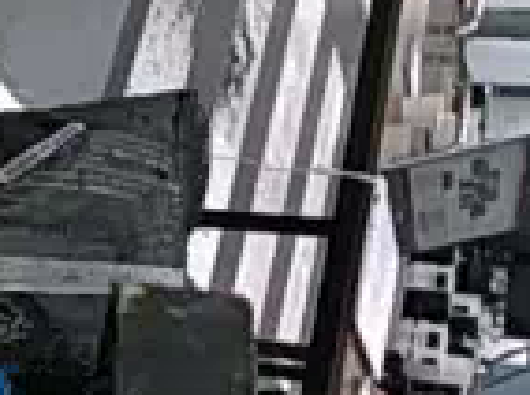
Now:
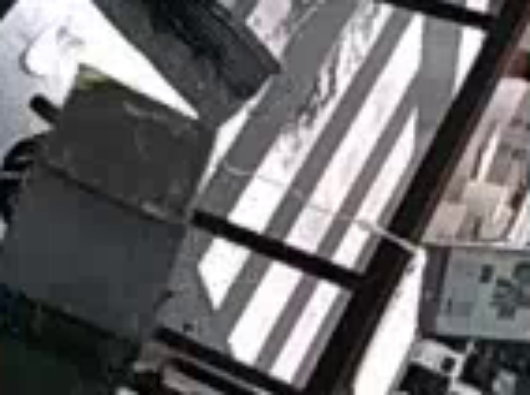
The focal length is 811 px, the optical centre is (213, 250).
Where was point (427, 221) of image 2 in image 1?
[377, 149]
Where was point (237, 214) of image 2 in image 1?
[203, 200]
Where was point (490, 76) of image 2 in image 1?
out of view
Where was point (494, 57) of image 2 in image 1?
out of view
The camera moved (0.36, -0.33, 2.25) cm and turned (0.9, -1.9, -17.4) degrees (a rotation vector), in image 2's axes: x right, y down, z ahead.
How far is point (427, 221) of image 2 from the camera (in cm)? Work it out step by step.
Same point in image 1: (377, 149)
Lens distortion: small
Without the rotation = (377, 149) rotated by (-0.9, 1.9, 17.4) degrees = (426, 219)
Shift in y = 219 - 221 = -2 px, too small to triangulate
Depth by eye ≈ 126.1 cm
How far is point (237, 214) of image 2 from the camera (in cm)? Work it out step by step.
Same point in image 1: (203, 200)
Lens distortion: small
Without the rotation = (203, 200) rotated by (-0.9, 1.9, 17.4) degrees = (243, 216)
Shift in x = 243 - 237 = 6 px, too small to triangulate
Depth by eye ≈ 318.9 cm
